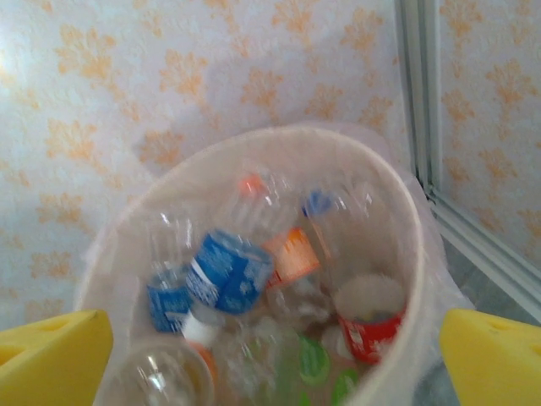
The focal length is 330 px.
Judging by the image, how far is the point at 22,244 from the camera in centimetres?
40.6

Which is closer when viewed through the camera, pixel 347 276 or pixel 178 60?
pixel 347 276

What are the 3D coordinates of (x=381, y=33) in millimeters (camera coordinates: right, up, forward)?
(137, 212, 417)

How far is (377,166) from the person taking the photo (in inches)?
9.61

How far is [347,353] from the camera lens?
0.285 m

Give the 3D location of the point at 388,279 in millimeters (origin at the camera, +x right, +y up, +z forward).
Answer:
(100, -69, 288)

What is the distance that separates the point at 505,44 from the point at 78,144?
0.459 m

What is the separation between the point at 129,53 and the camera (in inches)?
12.98

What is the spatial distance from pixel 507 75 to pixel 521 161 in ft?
0.360

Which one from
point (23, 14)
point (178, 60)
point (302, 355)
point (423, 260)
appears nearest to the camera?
point (423, 260)

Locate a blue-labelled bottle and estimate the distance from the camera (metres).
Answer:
(231, 271), 0.250 metres

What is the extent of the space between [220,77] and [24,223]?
0.292m

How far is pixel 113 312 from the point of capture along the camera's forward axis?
277 mm

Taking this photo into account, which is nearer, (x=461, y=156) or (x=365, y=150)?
(x=365, y=150)

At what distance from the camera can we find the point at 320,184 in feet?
1.101

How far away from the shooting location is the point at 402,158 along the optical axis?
57.2 centimetres

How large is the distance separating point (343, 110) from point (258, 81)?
138 mm

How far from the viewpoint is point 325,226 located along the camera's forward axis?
338 mm
